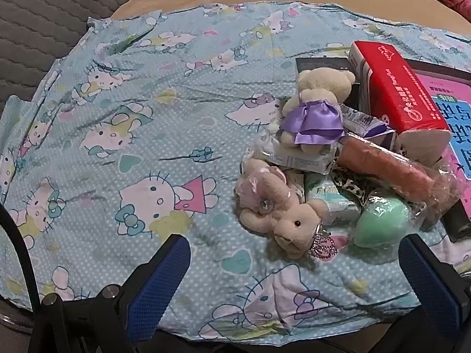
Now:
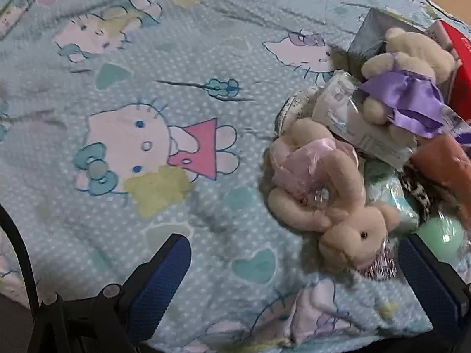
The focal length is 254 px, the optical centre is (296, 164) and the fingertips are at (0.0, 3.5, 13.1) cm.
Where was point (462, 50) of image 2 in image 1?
[376, 59]
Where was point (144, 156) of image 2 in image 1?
[159, 207]
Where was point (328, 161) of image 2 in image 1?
[261, 181]
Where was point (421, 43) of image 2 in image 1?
[318, 76]
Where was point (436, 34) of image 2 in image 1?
[353, 55]
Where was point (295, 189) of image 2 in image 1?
[252, 205]
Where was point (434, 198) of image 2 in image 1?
[371, 187]
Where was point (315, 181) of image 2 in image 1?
[259, 196]
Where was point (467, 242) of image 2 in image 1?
[414, 214]
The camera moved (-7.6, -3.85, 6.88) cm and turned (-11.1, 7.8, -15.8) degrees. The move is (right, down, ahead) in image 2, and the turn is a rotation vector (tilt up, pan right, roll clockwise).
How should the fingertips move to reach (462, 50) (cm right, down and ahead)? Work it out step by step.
In image 1: (376, 59)
Lens distortion: too large to triangulate
Depth ≈ 21.0 cm
Right of the camera ≈ 17.8 cm
Down from the camera ≈ -12.2 cm
Offset = (right, down, depth) − fingertips = (17.8, -12.2, 21.0) − (0.0, 3.5, 13.1) = (17.8, -15.7, 7.9) cm
Between the fingers? no
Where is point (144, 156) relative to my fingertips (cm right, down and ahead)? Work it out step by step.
In image 1: (159, 207)
Lens distortion: large, but it has little effect on this depth
With the camera's turn undone = (159, 207) rotated by (11.1, -7.8, 15.8) degrees = (110, 112)
Parallax in y = 112 − 156 = -44 px
Pixels from centre = 112 − 164 = -52 px
Depth = (focal length × move down − pixels from centre × move ahead) ÷ parallax = (254 × (-3.85) − (-52) × 6.88) ÷ (-44) = (-977.9 − (-357.76)) ÷ (-44) = -620.14 ÷ (-44) = 14.1 cm
Right of the camera ≈ -9.7 cm
Down from the camera ≈ -0.5 cm
Offset = (right, down, depth) − fingertips = (-9.7, -0.5, 14.1) − (0.0, 3.5, 13.1) = (-9.7, -4.0, 1.0) cm
Between the fingers? no
